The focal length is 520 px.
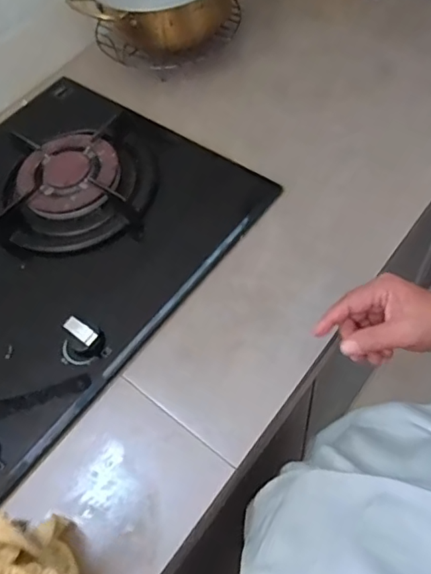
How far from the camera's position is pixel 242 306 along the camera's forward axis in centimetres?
55.9

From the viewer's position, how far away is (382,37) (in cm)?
75.7

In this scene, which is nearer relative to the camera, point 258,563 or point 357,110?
point 258,563

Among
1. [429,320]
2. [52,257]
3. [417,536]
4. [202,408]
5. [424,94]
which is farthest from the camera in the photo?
[424,94]

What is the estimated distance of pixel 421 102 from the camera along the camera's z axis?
69.5cm

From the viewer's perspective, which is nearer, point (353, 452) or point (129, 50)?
point (353, 452)

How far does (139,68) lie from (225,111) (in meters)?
0.148

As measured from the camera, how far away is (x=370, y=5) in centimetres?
78.5

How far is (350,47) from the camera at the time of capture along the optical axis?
2.493ft

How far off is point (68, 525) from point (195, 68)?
1.998ft

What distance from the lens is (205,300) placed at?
0.563m

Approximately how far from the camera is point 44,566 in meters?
0.388

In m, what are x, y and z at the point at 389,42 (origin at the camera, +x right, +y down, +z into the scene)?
(0.258, -0.365, 0.755)

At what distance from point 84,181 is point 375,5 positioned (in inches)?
21.03

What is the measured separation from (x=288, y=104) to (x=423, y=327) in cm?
40.5

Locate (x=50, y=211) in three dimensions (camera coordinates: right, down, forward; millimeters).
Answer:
(-201, -93, 628)

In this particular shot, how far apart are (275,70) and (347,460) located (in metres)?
0.595

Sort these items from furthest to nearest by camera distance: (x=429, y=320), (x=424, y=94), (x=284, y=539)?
1. (x=424, y=94)
2. (x=429, y=320)
3. (x=284, y=539)

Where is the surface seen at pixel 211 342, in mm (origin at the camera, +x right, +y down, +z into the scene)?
(-5, 57, 549)

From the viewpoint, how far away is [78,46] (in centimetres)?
76.4

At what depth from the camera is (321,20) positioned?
0.798m

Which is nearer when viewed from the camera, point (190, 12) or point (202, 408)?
point (202, 408)

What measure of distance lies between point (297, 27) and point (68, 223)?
479mm
